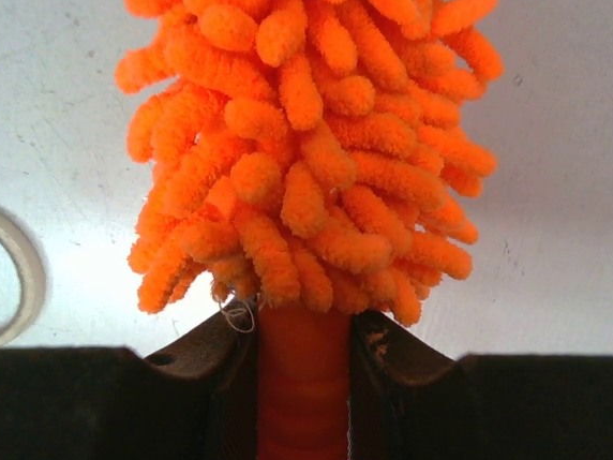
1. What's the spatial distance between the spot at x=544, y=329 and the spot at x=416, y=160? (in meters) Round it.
approximately 0.20 meters
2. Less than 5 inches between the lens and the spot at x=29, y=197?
no
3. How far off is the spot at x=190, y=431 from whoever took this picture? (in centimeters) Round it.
approximately 6 centimeters
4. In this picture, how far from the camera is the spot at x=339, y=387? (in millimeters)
approximately 106 millimeters
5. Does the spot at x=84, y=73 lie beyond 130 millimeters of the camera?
yes
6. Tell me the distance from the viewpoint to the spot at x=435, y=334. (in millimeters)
approximately 251 millimeters
